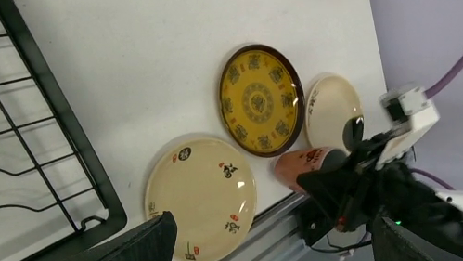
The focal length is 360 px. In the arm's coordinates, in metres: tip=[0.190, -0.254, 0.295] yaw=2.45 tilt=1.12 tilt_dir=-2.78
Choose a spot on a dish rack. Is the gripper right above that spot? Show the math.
Dish rack: at (57, 205)
Going straight down, the gripper lands at: (74, 198)
Gap right in the picture ≈ -0.013 m
Gap up in the picture ≈ -0.007 m
Picture right, in the arm's axes = (cos(yaw), sin(yaw)) = (cos(2.45), sin(2.45)) = (-0.770, 0.638)
Picture up, in the arm's axes = (-sin(yaw), cos(yaw)) = (-0.638, -0.770)
Move = gap right · picture right + gap up · picture up = -0.013 · (-0.770, 0.638) + (-0.007) · (-0.638, -0.770) = (0.014, -0.003) m
New position = tip + move = (0.190, -0.254) + (0.014, -0.003) = (0.204, -0.257) m
Length of the move = √(0.014² + (-0.003)²) = 0.014 m
Lined up (within 0.02 m)? 0.014 < 0.02, so yes
